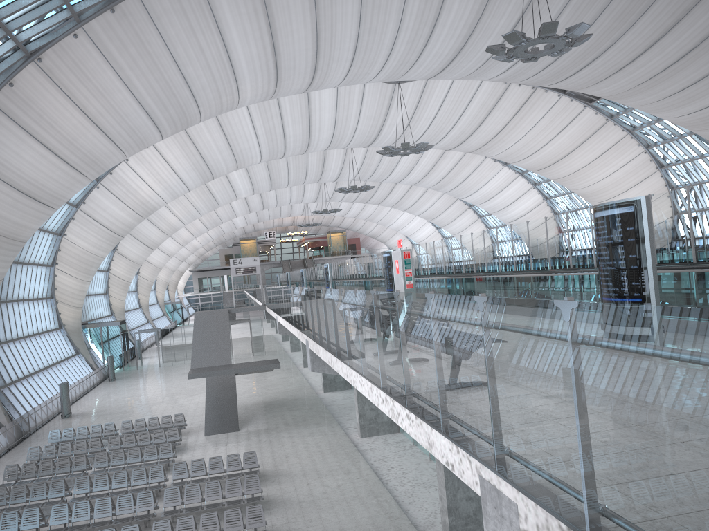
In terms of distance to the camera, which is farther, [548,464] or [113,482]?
[113,482]

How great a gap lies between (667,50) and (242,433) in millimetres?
28197

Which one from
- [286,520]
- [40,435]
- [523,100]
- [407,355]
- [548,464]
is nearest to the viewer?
[548,464]

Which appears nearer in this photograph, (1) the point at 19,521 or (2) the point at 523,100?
(1) the point at 19,521

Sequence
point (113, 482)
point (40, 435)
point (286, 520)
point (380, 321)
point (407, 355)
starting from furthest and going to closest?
point (40, 435), point (113, 482), point (286, 520), point (380, 321), point (407, 355)

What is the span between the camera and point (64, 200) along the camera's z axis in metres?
29.7

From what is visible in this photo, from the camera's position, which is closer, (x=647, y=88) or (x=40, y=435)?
(x=40, y=435)

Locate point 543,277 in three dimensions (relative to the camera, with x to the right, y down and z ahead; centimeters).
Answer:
(383, 25, 1248)

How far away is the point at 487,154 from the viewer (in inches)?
2146

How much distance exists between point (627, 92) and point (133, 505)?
34.1 metres

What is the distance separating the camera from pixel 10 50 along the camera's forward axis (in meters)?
21.1

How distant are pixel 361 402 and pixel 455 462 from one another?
1952 cm

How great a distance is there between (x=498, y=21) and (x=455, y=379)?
28544mm

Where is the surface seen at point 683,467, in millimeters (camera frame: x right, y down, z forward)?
(1104, 678, 2063)

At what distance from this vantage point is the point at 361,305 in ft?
23.4

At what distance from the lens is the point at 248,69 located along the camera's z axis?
28.1m

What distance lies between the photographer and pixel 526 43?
23.0 m

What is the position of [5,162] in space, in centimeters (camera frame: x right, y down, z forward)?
(-1412, -416, 2482)

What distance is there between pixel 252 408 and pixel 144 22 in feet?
59.1

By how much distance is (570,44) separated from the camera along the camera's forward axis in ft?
77.3

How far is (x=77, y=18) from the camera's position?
861 inches

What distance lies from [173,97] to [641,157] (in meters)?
38.3

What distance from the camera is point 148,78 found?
25672 millimetres
